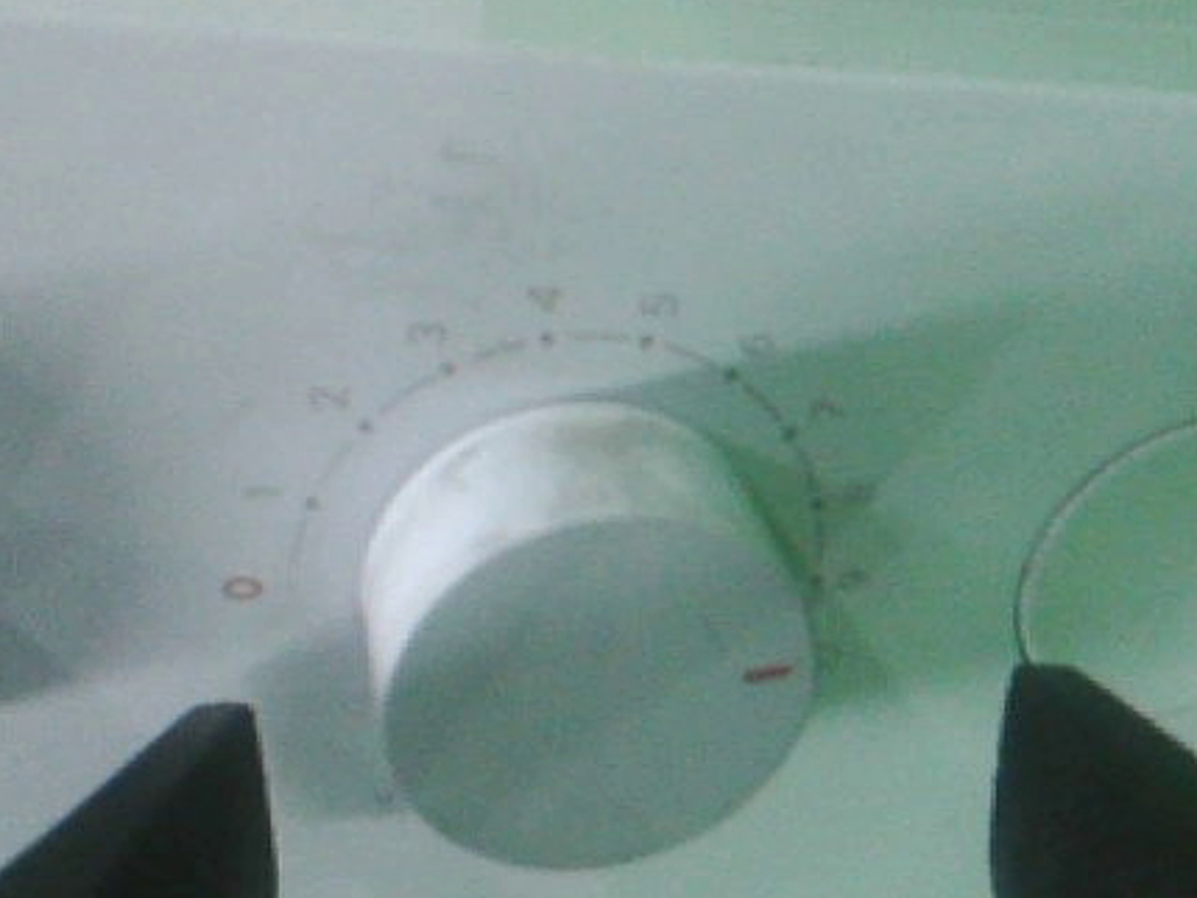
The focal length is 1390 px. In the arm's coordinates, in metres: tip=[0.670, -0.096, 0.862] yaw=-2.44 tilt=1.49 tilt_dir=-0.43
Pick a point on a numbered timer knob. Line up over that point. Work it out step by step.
Numbered timer knob: pixel (584, 626)
Where the gripper would land: (600, 786)
Gap right in the image ≈ 0.019 m
Gap up in the image ≈ 0.004 m
Image right, in the arm's axes = (cos(yaw), sin(yaw)) = (cos(-2.44), sin(-2.44)) = (-0.764, -0.645)
Image up, in the arm's axes = (-sin(yaw), cos(yaw)) = (0.645, -0.764)
Move = gap right · image right + gap up · image up = 0.019 · (-0.764, -0.645) + 0.004 · (0.645, -0.764) = (-0.012, -0.015) m
New position = tip + move = (0.670, -0.096) + (-0.012, -0.015) = (0.658, -0.111) m
Distance to move = √((-0.012)² + (-0.015)²) = 0.019 m
Lined up to begin with (within 0.02 m)? 0.019 < 0.02, so yes
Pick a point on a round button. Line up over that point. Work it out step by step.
Round button: pixel (1181, 561)
Where the gripper would land: (600, 786)
Gap right in the image ≈ 0.014 m
Gap up in the image ≈ 0.022 m
Image right, in the arm's axes = (cos(yaw), sin(yaw)) = (cos(-2.44), sin(-2.44)) = (-0.764, -0.645)
Image up, in the arm's axes = (-sin(yaw), cos(yaw)) = (0.645, -0.764)
Move = gap right · image right + gap up · image up = 0.014 · (-0.764, -0.645) + 0.022 · (0.645, -0.764) = (0.003, -0.026) m
New position = tip + move = (0.670, -0.096) + (0.003, -0.026) = (0.673, -0.122) m
Distance to move = √(0.003² + (-0.026)²) = 0.026 m
Lined up to begin with (within 0.02 m)? 0.026 ≥ 0.02, so no
